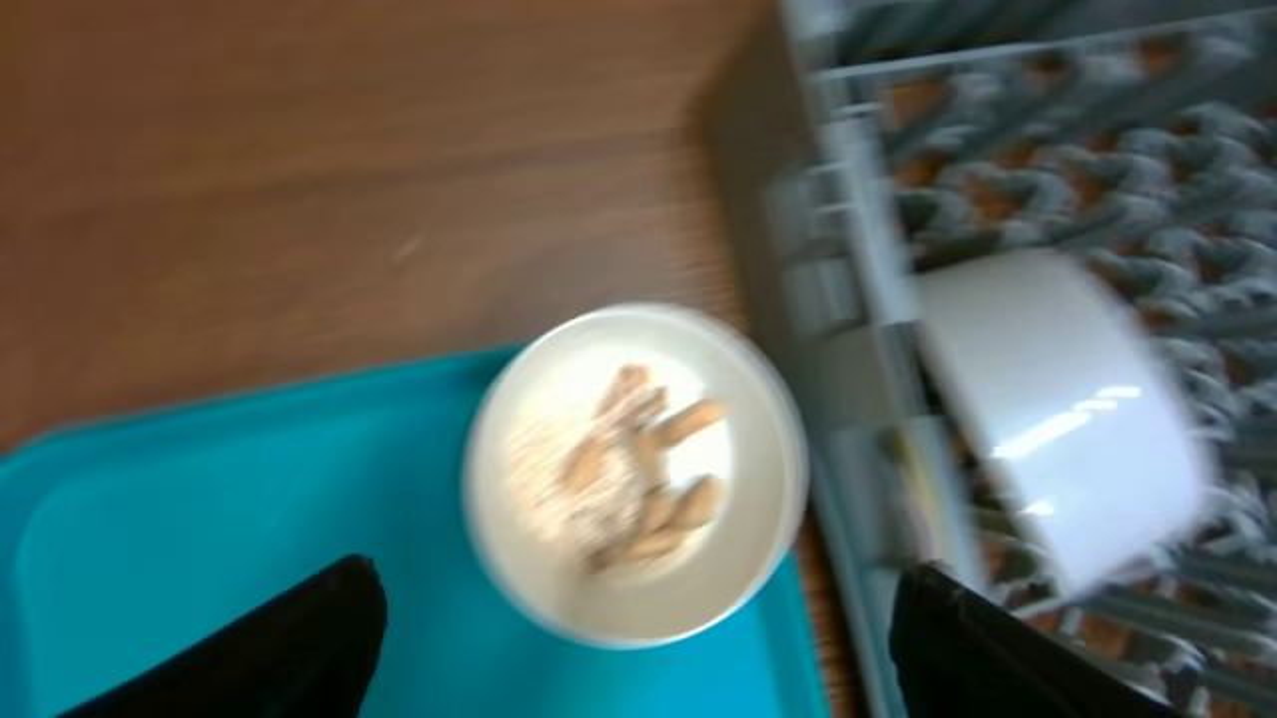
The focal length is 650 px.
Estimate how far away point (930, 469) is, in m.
0.19
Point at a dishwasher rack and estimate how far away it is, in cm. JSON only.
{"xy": [942, 132], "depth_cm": 29.4}
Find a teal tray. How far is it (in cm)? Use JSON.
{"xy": [184, 507], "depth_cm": 24.8}
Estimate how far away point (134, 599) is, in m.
0.24
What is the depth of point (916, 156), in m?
0.30
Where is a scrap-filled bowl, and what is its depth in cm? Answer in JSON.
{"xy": [635, 459], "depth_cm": 26.8}
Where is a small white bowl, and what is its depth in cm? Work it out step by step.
Position in the image: (641, 609)
Edges: (510, 600), (757, 353)
Size in pixels = √((757 − 510)² + (600 − 353)²) = 349 px
True size ≈ 12.3 cm
Distance from the camera = focal length × true size / size in pixels = 650 × 12.3 / 349 = 22.9 cm
